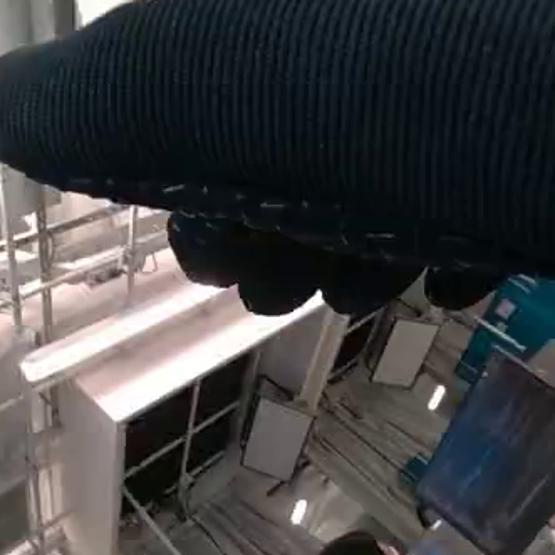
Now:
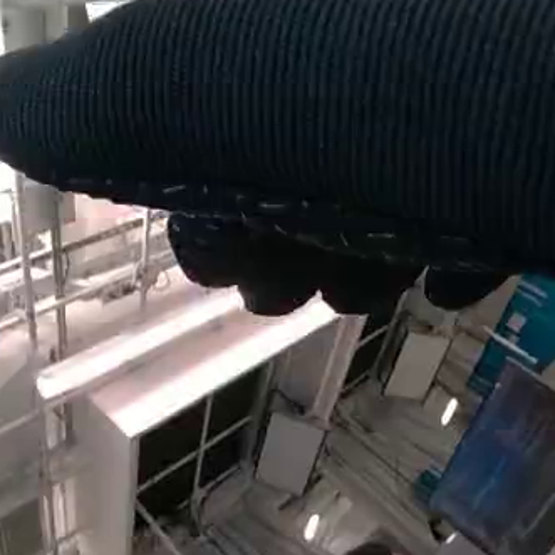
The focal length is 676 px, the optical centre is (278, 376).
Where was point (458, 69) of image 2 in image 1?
on the gripper
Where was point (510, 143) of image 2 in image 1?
on the gripper
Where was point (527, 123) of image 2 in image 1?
on the gripper
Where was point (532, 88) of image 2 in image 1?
on the gripper
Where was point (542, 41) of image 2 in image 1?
on the gripper
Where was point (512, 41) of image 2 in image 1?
on the gripper
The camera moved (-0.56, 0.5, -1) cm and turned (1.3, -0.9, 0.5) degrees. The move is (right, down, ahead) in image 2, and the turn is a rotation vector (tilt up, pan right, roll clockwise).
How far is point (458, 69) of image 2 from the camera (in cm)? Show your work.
Match in image 1: it moves with the camera, so can't triangulate
Depth ≈ 6.0 cm
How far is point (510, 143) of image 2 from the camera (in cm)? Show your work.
Match in image 1: it moves with the camera, so can't triangulate
Depth ≈ 6.0 cm
